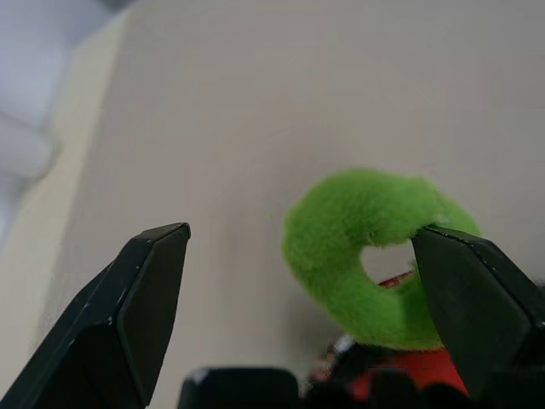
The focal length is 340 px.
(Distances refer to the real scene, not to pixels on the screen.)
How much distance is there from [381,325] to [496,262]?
0.038 metres

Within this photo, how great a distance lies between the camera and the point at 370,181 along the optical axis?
10.0 cm

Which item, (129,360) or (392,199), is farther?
(392,199)

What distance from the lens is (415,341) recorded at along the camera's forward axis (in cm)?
9.7

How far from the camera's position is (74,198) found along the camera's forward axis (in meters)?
0.425

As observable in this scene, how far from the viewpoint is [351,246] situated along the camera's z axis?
0.104 meters

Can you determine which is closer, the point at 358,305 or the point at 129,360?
the point at 129,360

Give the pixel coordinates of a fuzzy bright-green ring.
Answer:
(355, 255)

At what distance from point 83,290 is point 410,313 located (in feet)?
0.275

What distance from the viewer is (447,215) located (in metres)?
0.099

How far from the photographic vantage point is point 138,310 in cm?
6.5

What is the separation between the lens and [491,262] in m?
0.070

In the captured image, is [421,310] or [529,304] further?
[421,310]

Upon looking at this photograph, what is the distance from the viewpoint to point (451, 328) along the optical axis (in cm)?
8.0

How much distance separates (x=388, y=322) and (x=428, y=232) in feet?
0.094

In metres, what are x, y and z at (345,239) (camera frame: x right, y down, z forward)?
(0.022, 0.010, 0.103)

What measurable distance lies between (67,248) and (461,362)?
419 millimetres

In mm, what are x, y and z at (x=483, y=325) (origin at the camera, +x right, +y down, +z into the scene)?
(43, 24, 68)
